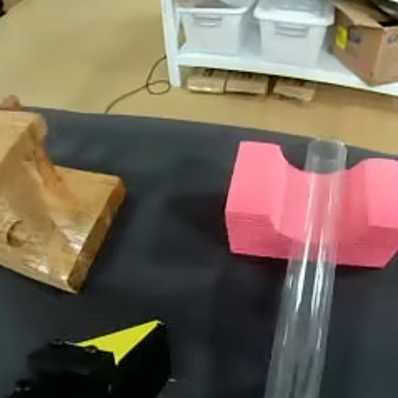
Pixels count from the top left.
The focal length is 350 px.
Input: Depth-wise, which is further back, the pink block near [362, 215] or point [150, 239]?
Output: point [150, 239]
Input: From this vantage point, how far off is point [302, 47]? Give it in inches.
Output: 49.4 inches
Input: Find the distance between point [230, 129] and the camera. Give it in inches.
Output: 9.3 inches
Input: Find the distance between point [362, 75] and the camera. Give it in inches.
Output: 48.6 inches
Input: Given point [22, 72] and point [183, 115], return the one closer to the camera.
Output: point [183, 115]
